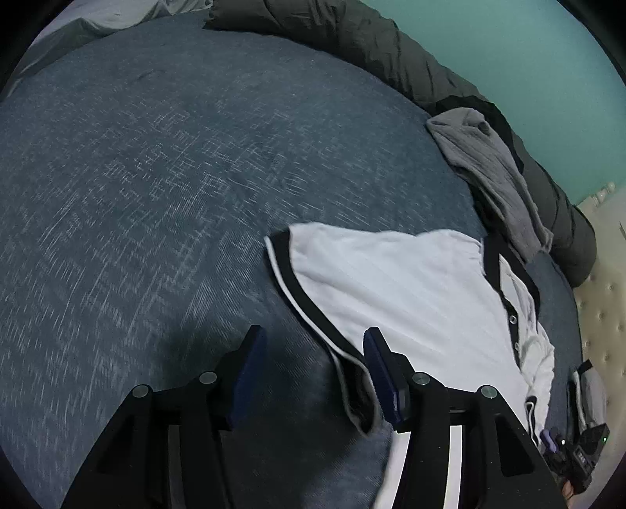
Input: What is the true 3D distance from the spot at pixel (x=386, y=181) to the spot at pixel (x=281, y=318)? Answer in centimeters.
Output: 21 cm.
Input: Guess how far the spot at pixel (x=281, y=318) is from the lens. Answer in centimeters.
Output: 15 cm.
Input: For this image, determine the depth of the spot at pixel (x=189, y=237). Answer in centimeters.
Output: 14 cm.
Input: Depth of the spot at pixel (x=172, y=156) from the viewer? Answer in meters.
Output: 0.16 m.
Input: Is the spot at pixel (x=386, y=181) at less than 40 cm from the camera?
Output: Yes.
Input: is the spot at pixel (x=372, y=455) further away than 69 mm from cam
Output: Yes.
